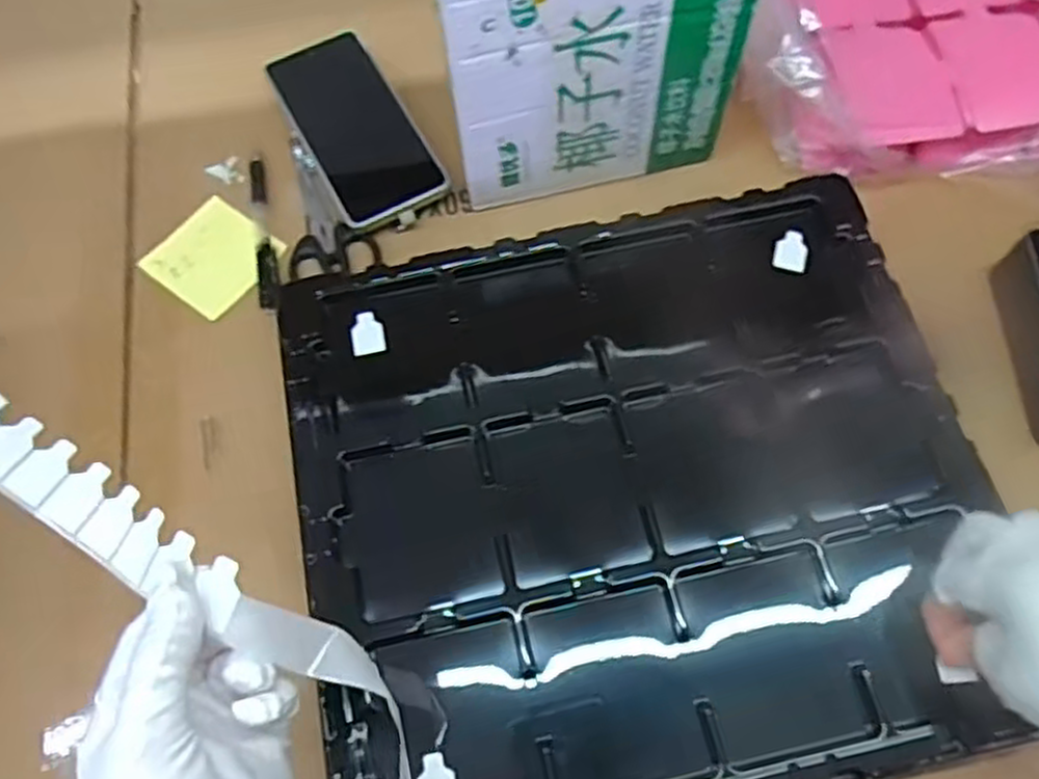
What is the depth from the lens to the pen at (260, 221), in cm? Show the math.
Edges: (257, 156), (271, 309)
Real span across the line of sight ~ 10.9 cm
Span in the image = sqrt((271 - 257)**2 + (309 - 156)**2) = 154 px
Focal length ~ 790 px
Distance from the camera = focal length * real span / span in the image = 790 * 10.9 / 154 = 55.9 cm
